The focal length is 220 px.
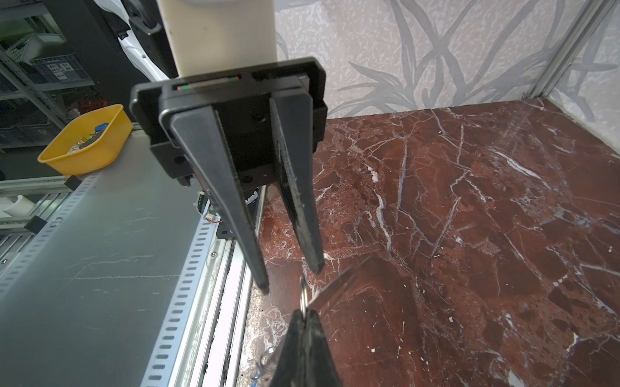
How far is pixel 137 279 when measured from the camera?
0.39 m

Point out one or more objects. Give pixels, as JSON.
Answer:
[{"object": "split ring", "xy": [304, 292]}]

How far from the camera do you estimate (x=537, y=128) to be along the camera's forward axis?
0.50 m

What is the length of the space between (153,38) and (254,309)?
0.33m

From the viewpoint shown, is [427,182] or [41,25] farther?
[41,25]

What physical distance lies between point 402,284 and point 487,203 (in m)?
0.23

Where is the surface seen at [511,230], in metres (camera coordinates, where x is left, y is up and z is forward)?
(-0.346, -0.054, 0.360)

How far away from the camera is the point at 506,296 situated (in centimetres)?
30.4

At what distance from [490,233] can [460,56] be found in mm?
448

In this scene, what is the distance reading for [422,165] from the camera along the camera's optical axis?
18.48 inches

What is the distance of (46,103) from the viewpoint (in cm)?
201.0

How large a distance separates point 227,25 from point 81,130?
0.87m

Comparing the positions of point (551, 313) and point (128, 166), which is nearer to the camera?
point (551, 313)

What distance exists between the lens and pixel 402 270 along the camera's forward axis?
1.123 ft

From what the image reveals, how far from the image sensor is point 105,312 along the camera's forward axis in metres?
0.36

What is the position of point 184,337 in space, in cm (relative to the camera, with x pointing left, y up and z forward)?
(17.2, -19.6, 32.1)

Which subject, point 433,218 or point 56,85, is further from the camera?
point 56,85

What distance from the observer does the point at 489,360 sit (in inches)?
10.47
